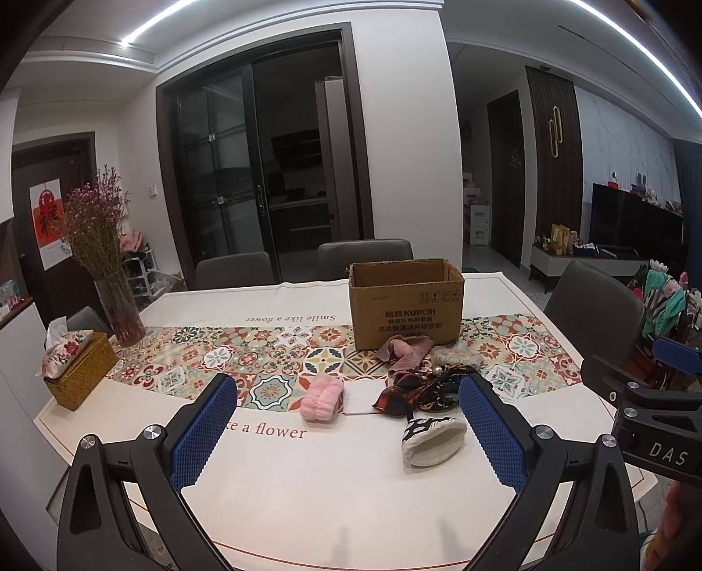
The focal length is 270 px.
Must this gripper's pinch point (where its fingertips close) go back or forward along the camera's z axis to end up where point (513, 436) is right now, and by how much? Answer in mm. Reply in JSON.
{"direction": "back", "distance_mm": 65}

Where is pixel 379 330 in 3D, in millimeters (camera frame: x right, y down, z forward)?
(66, 66, 560)

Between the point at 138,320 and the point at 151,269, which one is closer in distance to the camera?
the point at 138,320

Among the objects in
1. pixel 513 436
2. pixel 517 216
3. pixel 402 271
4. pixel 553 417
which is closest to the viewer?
pixel 513 436

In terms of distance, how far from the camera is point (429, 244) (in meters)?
1.708

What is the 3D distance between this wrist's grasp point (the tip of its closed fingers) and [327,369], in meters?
0.435

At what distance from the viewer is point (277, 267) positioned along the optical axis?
200.2 cm

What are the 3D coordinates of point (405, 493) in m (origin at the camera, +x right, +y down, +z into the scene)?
(0.078, 0.262, 0.288)

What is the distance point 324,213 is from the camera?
11.839 ft

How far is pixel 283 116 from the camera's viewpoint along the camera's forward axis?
3113 millimetres

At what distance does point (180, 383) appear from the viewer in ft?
1.719

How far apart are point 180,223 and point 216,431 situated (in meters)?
2.288

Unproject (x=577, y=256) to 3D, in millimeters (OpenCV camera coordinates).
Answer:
(2252, -417, 1907)

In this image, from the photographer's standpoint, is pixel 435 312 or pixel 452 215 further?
pixel 452 215

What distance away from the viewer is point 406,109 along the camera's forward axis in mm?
1325

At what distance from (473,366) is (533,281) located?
8.617ft

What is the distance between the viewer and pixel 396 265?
0.646 metres

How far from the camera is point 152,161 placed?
5.051 ft

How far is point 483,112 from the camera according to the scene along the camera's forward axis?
2.799m

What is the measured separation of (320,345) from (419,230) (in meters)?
1.298

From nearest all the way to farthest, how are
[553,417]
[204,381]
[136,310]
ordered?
[553,417] → [204,381] → [136,310]

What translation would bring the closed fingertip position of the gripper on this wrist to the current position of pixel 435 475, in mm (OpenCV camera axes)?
(124, 214, 175)

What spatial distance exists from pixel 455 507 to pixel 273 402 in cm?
36.2

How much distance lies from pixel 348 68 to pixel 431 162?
32.36 inches

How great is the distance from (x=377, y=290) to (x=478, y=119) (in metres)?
4.069

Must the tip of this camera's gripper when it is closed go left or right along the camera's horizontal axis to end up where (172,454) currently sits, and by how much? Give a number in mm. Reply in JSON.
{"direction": "left", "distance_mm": 54}
